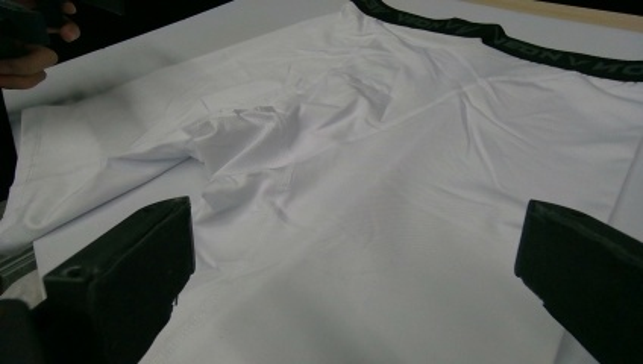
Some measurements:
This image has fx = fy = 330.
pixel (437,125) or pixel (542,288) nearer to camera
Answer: Pixel (542,288)
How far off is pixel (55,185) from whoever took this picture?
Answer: Approx. 263 mm
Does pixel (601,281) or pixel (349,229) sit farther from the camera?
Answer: Pixel (349,229)
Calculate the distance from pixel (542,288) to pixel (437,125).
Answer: Approx. 180 mm
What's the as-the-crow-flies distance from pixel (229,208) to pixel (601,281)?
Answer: Approx. 184 mm
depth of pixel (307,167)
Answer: Approx. 233 mm
